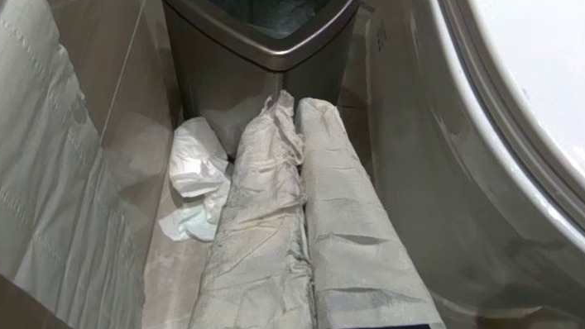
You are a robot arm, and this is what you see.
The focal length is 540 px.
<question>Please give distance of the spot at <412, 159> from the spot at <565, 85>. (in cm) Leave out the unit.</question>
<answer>32.3</answer>
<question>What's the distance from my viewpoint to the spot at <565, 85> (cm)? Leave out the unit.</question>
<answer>38.9</answer>
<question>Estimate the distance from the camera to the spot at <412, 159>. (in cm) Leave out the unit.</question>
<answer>70.7</answer>
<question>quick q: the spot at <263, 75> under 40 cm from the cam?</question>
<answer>no</answer>
